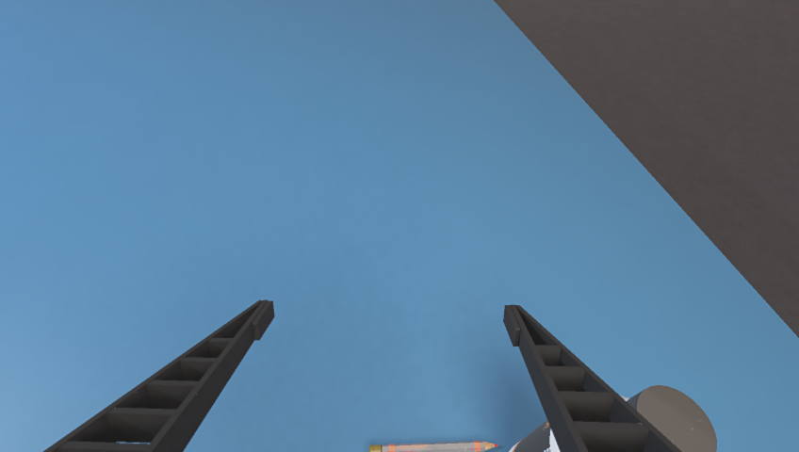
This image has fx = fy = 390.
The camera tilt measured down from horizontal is 49 deg.
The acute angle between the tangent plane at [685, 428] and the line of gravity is 90 deg.
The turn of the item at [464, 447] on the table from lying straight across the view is 3 deg.
